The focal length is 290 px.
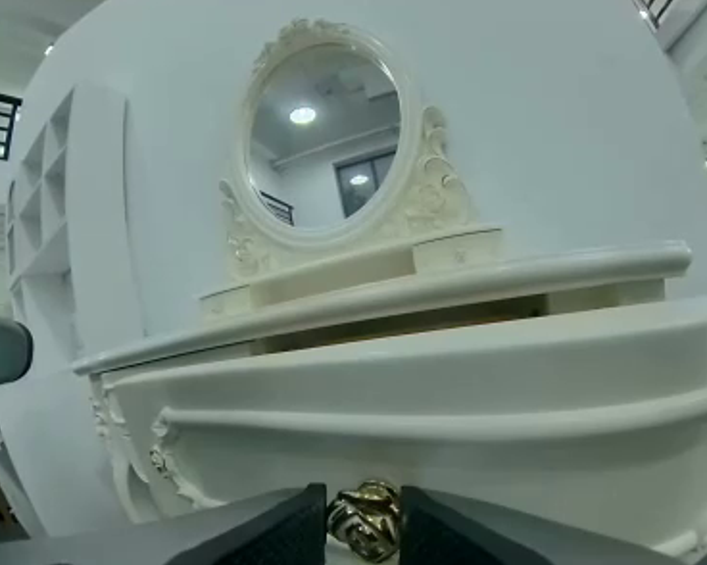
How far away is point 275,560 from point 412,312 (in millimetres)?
217

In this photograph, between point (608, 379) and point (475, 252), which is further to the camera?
point (475, 252)

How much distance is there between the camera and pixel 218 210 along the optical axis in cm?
81.5

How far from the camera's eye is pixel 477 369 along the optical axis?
0.08 m

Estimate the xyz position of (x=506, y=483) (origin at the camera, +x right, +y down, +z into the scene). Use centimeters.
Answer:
(5.1, 6.3, 7.2)

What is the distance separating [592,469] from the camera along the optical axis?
6.0cm

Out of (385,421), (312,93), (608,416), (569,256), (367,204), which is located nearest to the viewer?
(608,416)

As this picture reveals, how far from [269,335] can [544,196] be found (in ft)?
2.06

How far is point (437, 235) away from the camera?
518 millimetres

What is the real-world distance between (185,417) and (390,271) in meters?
0.50

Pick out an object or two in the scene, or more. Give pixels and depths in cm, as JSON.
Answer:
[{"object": "brass knob", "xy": [365, 523], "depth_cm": 7.7}]

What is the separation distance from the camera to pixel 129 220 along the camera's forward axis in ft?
3.19

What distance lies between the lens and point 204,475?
0.12 metres

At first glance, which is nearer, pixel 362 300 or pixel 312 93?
pixel 362 300

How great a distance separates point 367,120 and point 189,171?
0.58m

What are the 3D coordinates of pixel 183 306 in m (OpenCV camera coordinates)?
(-0.553, 0.060, 0.864)

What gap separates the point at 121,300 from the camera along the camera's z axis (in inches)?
34.68

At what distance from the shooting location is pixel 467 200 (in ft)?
1.99
